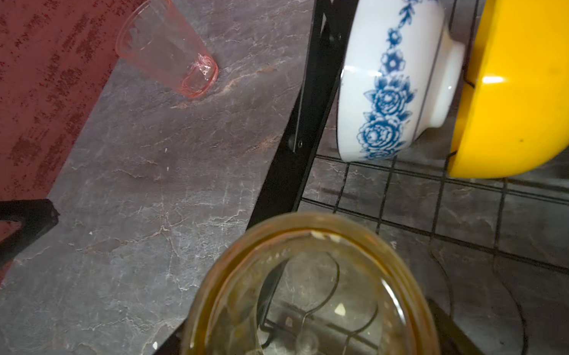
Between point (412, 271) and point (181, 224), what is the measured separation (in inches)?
9.50

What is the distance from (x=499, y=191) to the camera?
0.169 metres

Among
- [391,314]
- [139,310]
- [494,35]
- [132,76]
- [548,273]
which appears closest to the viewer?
[391,314]

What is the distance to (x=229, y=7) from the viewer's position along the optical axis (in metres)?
0.410

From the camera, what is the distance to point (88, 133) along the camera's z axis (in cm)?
47.3

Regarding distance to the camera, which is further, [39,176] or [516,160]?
[39,176]

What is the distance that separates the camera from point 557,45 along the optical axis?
88 mm

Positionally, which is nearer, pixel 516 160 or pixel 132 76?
pixel 516 160

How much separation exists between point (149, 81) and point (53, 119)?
0.203 meters

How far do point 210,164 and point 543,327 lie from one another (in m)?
0.313

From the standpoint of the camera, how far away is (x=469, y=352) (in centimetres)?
5.7

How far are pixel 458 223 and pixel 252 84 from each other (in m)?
0.266

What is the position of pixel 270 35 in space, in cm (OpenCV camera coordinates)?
(-1.7, -17.7, 34.2)

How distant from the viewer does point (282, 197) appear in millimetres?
194

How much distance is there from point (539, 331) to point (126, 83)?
58.6 centimetres

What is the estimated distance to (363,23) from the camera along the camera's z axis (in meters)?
0.119

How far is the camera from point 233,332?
0.074 meters

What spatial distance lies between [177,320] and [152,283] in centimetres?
5.4

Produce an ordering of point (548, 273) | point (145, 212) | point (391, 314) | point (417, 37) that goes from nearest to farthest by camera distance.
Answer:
1. point (391, 314)
2. point (417, 37)
3. point (548, 273)
4. point (145, 212)

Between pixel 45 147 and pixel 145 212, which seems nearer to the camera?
pixel 145 212

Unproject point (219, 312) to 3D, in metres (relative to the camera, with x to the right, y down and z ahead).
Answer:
(-0.017, 0.034, 0.073)

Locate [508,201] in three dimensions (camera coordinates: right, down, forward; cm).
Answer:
(15.7, 1.6, 16.5)

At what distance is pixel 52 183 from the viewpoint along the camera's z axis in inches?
20.15
